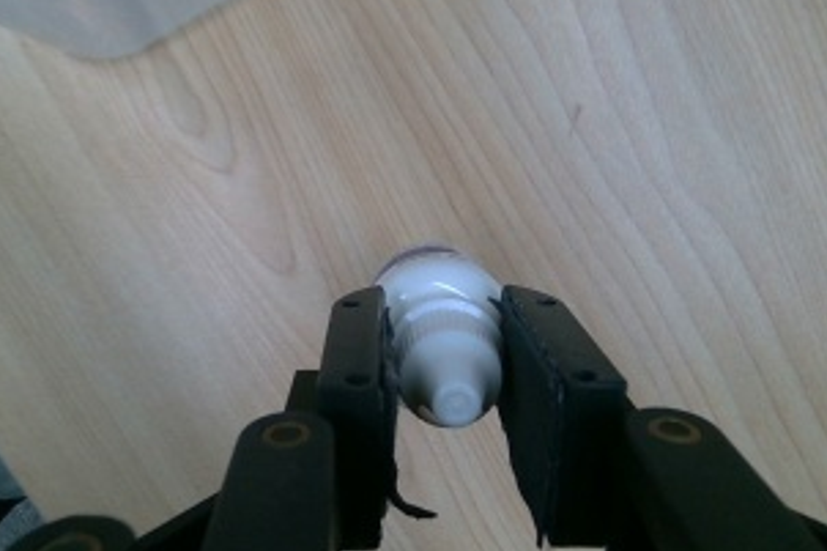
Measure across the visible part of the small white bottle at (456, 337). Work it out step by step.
Actual span ≈ 1.7 cm
Edges: (395, 337), (499, 337)
Span in pixels = 499 − 395 = 104 px
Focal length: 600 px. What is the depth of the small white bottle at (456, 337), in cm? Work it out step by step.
Depth = focal length × actual span ÷ span in pixels = 600 × 1.7 ÷ 104 = 9.8 cm
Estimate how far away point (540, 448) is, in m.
0.078
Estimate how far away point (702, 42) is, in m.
0.179
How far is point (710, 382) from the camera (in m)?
0.197
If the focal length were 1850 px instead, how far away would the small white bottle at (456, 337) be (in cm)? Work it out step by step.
Depth = focal length × actual span ÷ span in pixels = 1850 × 1.7 ÷ 104 = 30.2 cm
